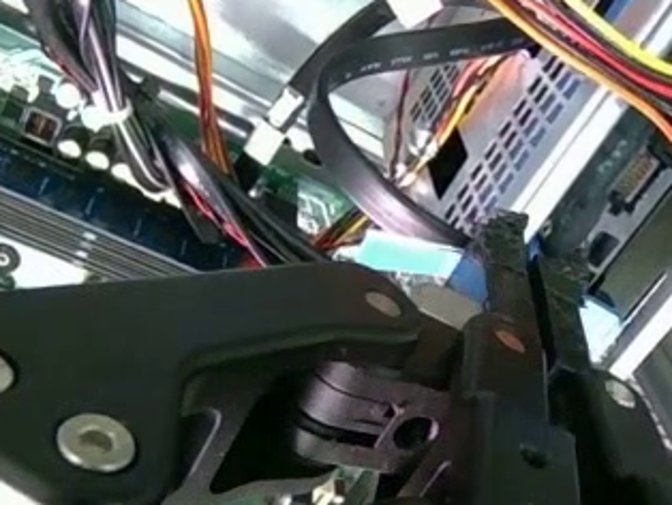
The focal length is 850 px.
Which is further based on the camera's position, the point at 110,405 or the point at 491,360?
the point at 491,360

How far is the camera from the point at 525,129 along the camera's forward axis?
0.203m

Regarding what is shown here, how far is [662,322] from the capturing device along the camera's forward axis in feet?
0.601

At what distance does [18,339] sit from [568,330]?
0.081 metres

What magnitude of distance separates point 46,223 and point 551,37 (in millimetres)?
195

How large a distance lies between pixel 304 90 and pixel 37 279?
0.138 metres

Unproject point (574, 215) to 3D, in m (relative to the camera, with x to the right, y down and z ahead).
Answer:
(0.051, -0.008, 0.178)

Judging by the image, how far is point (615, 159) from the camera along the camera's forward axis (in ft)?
0.571

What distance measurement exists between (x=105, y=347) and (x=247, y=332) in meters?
0.016

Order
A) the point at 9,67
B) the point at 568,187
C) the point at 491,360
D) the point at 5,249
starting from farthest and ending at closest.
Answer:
the point at 5,249
the point at 9,67
the point at 568,187
the point at 491,360

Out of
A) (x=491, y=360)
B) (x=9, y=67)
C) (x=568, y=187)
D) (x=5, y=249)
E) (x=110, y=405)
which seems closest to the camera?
(x=110, y=405)

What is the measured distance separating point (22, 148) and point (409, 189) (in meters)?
0.129

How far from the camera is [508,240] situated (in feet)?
0.497

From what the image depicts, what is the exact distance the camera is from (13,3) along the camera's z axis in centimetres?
28.8

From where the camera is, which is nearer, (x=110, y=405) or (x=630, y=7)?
(x=110, y=405)

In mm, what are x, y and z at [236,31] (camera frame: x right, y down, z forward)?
(-33, -74, 305)

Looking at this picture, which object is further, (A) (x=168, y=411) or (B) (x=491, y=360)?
(B) (x=491, y=360)

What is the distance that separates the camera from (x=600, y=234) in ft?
0.583

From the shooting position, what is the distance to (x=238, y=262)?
0.286m

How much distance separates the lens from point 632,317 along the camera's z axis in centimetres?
18.6

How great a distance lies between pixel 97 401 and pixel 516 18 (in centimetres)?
11.5

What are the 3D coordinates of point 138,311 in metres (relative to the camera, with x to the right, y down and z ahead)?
(-0.020, 0.006, 0.092)

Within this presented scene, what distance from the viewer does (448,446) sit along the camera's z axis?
0.097 metres
